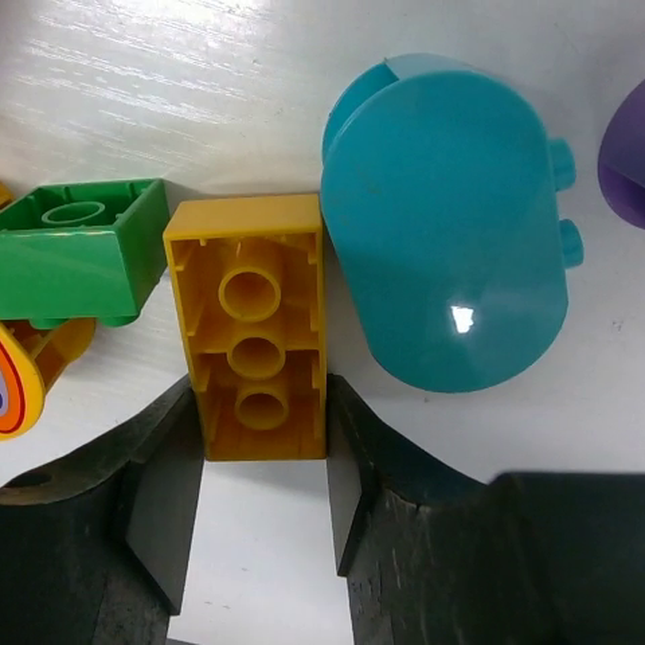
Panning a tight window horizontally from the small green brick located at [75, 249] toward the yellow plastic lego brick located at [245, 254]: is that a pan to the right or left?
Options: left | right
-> right
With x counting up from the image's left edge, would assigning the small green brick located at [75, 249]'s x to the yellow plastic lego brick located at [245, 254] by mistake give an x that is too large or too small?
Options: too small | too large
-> too small
